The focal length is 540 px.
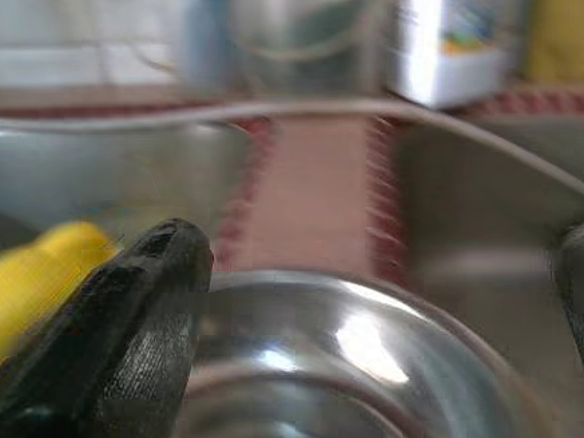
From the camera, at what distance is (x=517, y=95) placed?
42.0cm

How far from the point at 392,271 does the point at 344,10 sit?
8.58 inches

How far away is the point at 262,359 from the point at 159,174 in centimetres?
30.9

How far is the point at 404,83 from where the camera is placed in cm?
40.8

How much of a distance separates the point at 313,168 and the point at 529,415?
21.4 centimetres

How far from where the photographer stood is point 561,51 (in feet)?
1.408

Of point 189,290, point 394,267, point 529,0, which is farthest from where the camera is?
point 529,0

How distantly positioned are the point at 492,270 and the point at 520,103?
146 millimetres

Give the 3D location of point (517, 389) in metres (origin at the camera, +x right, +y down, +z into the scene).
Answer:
(0.061, 0.046, 0.141)

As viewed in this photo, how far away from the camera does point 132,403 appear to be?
0.232 feet

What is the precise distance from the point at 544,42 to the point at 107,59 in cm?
38.7

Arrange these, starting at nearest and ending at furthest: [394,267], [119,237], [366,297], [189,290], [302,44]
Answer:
[189,290]
[366,297]
[394,267]
[302,44]
[119,237]

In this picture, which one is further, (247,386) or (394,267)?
(394,267)

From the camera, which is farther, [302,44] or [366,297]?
[302,44]

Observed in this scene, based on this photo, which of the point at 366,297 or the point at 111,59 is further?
the point at 111,59

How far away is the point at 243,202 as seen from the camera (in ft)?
0.975

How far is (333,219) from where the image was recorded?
27.1 centimetres

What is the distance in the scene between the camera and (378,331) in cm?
17.2

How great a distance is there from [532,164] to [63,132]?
373 millimetres

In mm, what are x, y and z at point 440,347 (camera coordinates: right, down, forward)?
(44, 39, 159)

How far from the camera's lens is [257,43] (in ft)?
1.273

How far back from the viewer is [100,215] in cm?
48.9

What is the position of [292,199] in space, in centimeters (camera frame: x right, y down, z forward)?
(0.0, -1.1, 29.4)
